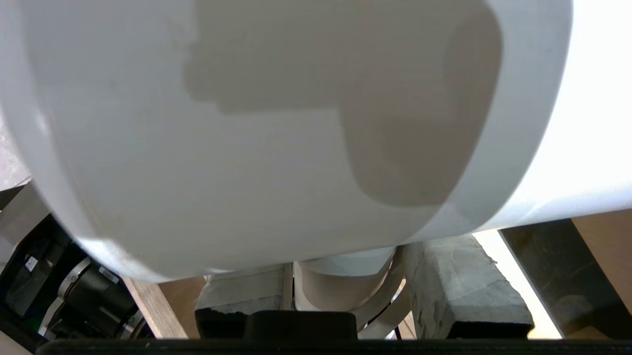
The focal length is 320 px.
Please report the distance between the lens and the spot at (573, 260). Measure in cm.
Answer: 47.0 cm
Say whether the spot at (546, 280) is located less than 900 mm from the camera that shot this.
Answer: yes
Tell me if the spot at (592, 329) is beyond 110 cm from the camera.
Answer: no
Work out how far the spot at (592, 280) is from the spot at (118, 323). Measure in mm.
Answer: 767 mm
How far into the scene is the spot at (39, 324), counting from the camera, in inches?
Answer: 21.8 in
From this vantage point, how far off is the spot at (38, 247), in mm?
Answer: 541 mm
